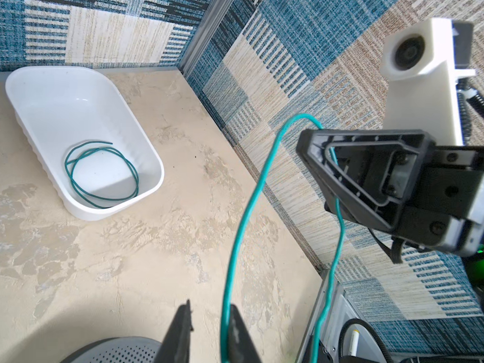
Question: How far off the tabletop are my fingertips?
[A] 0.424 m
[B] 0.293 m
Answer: [B] 0.293 m

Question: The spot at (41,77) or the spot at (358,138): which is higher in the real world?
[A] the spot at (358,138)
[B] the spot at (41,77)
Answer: [A] the spot at (358,138)

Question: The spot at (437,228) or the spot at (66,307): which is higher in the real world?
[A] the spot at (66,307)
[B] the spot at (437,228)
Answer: [B] the spot at (437,228)

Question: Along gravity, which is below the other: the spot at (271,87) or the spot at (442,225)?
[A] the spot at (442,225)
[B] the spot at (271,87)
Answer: [B] the spot at (271,87)

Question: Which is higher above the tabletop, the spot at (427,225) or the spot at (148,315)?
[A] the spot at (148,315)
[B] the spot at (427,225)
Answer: [B] the spot at (427,225)

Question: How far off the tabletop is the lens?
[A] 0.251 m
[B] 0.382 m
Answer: [B] 0.382 m

